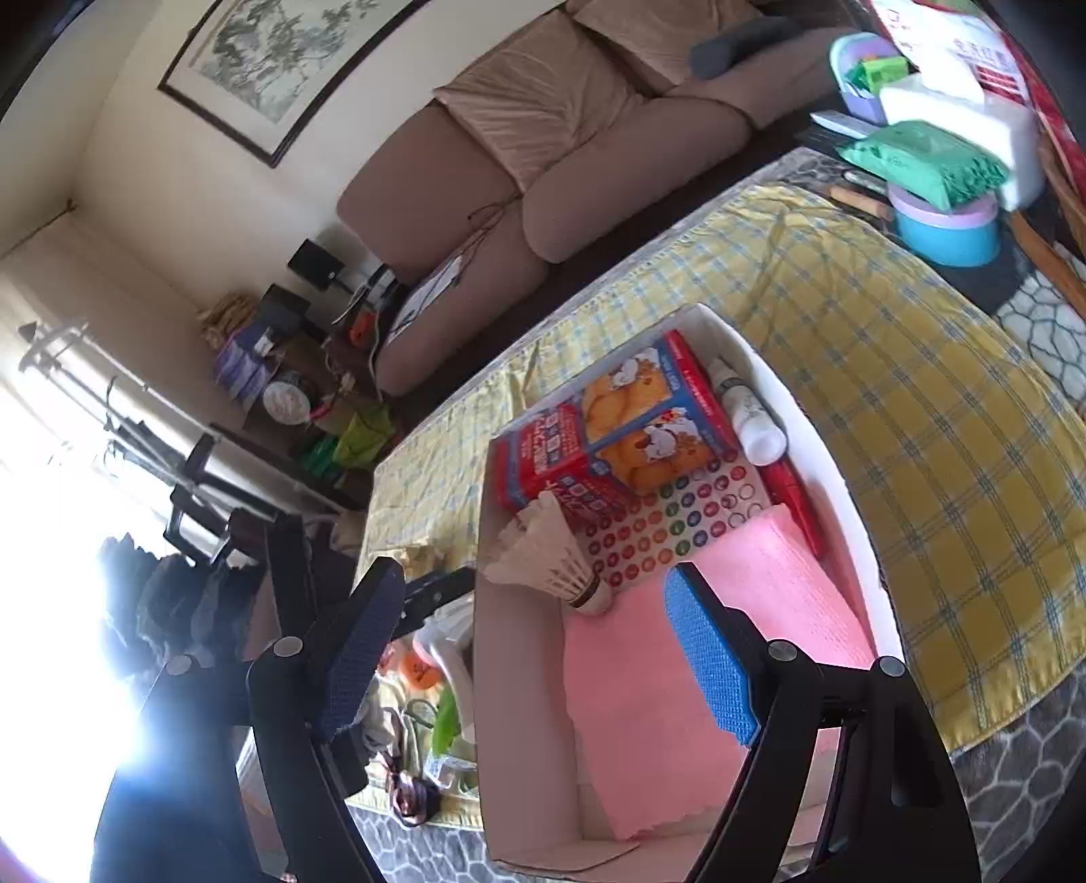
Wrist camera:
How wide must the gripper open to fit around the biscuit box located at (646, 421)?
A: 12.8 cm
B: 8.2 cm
B
